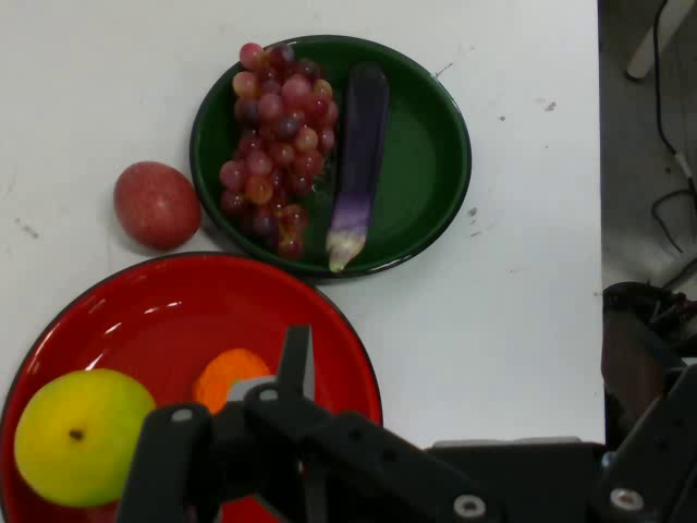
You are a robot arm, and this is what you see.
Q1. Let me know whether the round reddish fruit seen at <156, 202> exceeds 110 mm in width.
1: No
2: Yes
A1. 1

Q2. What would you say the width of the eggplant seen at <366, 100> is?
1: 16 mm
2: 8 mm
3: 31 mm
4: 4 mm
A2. 3

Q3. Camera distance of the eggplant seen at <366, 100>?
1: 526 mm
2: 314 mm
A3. 1

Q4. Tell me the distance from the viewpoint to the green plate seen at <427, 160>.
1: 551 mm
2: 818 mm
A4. 1

